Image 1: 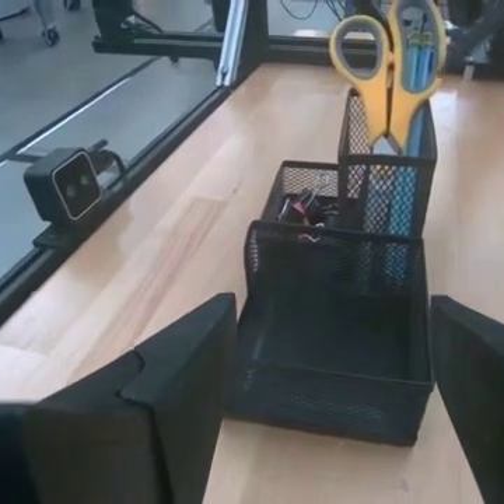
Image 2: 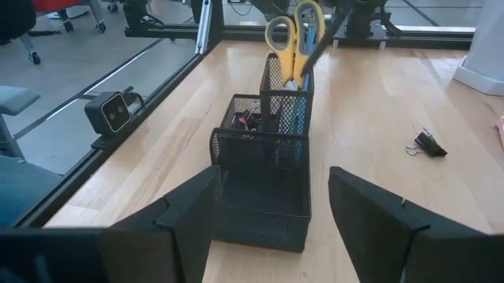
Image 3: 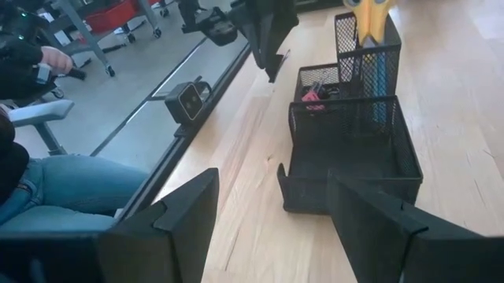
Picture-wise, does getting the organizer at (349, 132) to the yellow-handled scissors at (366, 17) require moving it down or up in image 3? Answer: up
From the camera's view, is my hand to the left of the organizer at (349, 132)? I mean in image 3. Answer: yes
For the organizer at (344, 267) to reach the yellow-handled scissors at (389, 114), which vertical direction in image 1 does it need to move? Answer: up
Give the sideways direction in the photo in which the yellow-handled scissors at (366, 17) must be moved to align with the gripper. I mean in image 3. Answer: left
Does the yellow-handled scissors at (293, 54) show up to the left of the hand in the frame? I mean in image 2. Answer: no
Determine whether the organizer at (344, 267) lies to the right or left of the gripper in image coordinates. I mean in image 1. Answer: right
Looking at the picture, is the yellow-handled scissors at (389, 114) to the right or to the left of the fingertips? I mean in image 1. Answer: right
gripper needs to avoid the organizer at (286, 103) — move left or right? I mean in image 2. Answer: left
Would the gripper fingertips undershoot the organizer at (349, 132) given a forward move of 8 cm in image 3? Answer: yes
